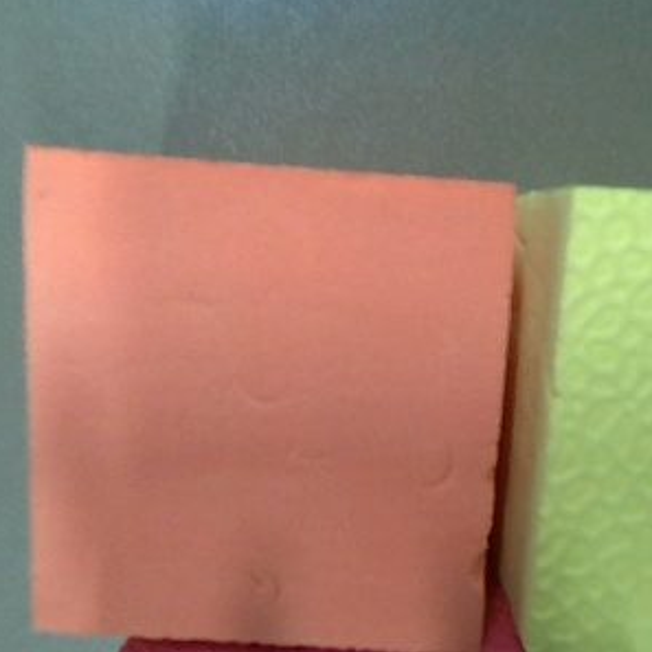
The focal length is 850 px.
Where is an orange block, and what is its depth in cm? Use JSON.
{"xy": [268, 345], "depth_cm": 9.8}
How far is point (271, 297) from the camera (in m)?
0.097
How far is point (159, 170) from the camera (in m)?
0.095
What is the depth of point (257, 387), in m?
0.099
